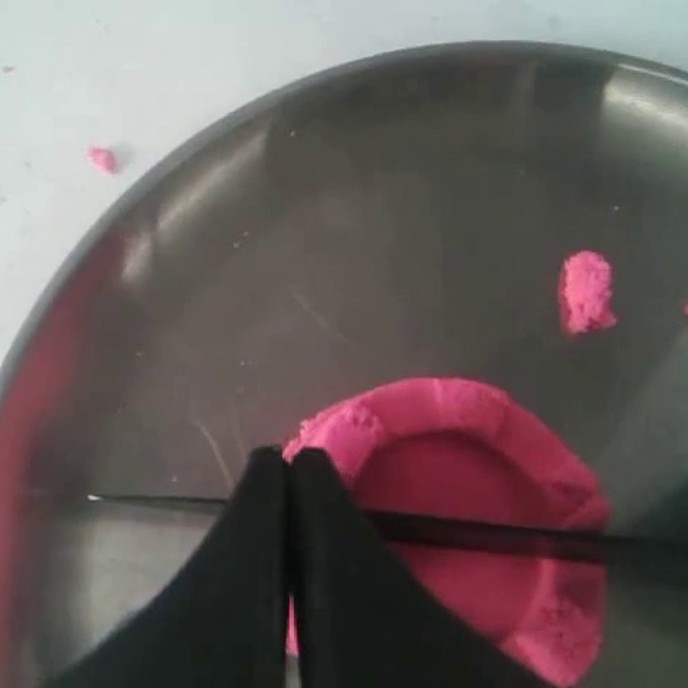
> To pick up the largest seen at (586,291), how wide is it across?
0.014 m
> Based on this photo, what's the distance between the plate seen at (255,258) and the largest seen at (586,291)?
0.087 m
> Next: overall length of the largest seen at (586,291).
0.022 m
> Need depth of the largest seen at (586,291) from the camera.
0.186 m
